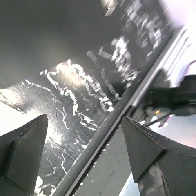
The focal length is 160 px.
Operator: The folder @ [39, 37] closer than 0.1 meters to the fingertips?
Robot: no
